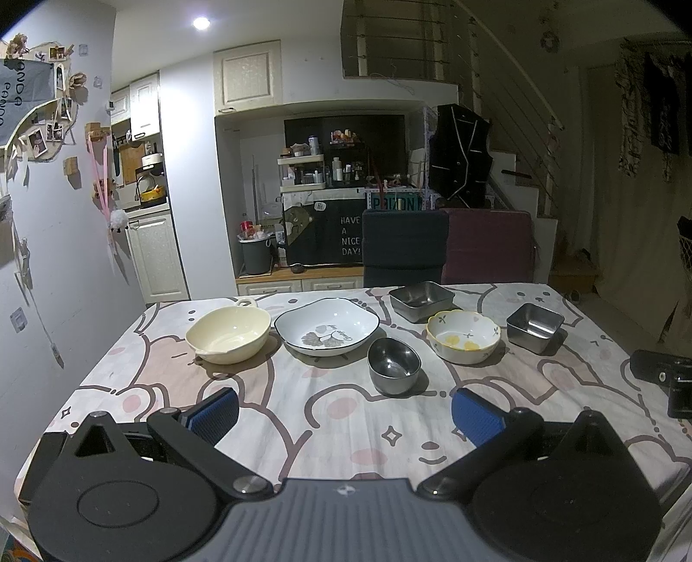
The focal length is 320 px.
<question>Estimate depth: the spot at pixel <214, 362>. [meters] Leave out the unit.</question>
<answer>0.576</answer>
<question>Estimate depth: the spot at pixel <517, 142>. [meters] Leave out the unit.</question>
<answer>1.922</answer>
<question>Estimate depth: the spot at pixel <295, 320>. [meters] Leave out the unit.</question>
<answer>0.689</answer>
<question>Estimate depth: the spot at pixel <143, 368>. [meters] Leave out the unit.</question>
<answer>0.578</answer>
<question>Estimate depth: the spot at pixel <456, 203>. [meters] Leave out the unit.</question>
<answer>2.115</answer>
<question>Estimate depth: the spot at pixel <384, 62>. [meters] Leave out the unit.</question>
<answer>1.693</answer>
